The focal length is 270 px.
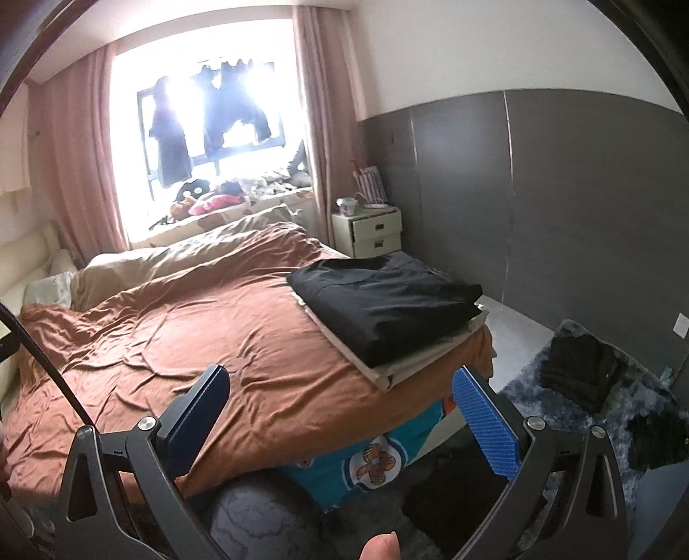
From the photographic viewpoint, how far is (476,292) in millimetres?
473

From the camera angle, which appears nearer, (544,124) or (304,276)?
(304,276)

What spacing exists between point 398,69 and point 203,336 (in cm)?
226.0

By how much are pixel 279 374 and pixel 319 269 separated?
25.5 centimetres

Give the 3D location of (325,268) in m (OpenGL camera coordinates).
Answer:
(-0.033, 0.047, -0.617)

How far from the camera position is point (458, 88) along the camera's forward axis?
1297 mm

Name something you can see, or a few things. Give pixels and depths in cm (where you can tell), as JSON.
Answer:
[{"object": "shaggy grey-blue rug", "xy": [547, 413], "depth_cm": 68.3}, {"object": "folded beige cloth", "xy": [413, 357]}, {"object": "rust-orange bedspread", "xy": [215, 336], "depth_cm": 59.3}]

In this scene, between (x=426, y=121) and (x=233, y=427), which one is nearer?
(x=233, y=427)

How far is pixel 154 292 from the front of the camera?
783 millimetres

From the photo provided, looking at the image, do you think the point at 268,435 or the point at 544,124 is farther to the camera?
the point at 544,124

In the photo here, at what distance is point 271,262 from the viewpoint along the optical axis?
0.92 meters

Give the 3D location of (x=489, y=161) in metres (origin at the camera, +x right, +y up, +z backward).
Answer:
(0.941, 0.802, -1.379)

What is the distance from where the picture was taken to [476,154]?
143.9cm

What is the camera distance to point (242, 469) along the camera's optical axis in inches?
12.38

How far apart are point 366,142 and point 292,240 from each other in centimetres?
170.8

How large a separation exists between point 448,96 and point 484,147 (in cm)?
45.1

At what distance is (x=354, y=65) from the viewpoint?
73.05 inches

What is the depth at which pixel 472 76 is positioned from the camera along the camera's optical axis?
45.87 inches
